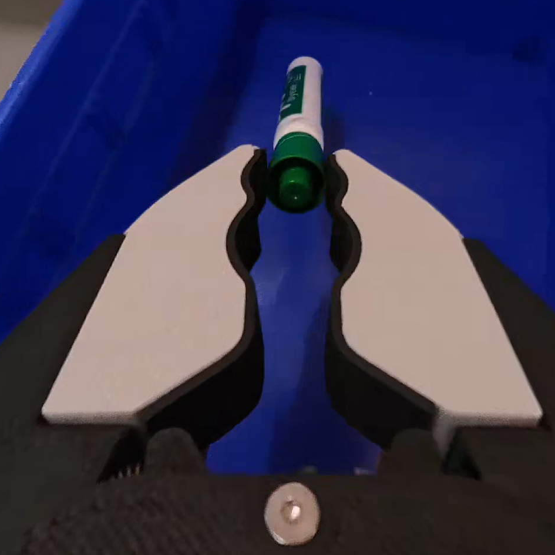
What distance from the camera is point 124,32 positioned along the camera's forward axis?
16.7 centimetres

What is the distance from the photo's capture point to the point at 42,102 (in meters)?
0.14

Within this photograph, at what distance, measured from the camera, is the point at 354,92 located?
242mm

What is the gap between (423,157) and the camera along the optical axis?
0.759 feet

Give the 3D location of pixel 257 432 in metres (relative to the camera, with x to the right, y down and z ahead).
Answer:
(-0.007, 0.058, 0.205)

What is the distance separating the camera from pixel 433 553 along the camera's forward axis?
5.3 cm

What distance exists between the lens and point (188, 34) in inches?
8.36

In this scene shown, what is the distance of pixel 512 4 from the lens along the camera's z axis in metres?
0.22

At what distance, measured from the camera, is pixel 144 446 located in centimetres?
7.1

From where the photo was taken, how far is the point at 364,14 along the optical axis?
0.25 metres
